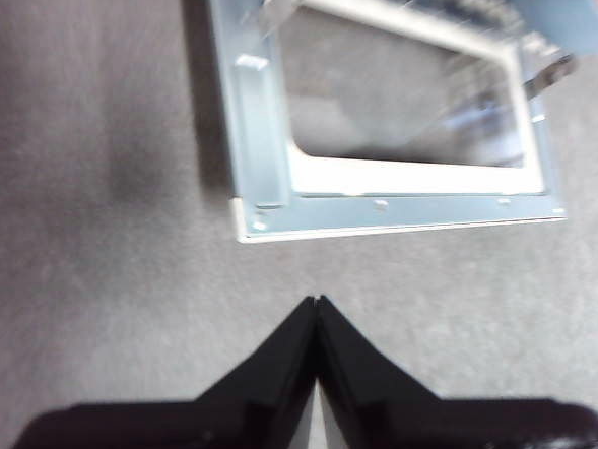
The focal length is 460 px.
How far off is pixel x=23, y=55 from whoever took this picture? ~20.2 cm.
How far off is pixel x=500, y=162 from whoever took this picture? ~40.5 cm.
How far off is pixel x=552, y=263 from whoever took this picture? ~43.2 cm.
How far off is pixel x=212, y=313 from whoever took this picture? ~23.3 cm.
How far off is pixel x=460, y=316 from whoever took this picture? ~34.3 cm.
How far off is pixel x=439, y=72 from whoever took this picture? ~37.2 cm.
